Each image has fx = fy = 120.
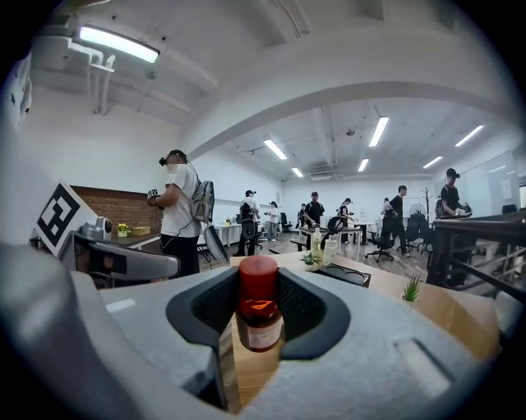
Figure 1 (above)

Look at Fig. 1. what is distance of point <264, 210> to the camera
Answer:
5.42 m.
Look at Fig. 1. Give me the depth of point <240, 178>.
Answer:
4.22 m.
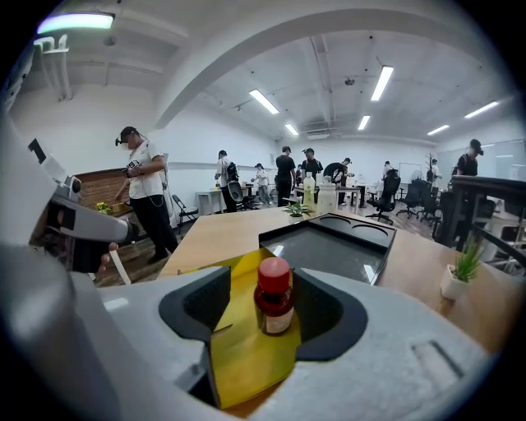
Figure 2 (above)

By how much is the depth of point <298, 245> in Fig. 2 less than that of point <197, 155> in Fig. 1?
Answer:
1.91 m.
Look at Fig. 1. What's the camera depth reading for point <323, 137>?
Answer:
3.44 m.
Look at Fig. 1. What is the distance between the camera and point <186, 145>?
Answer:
2.12 m.
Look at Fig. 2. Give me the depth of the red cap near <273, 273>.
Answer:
0.10 m.
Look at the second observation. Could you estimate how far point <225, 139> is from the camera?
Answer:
3.46 m.
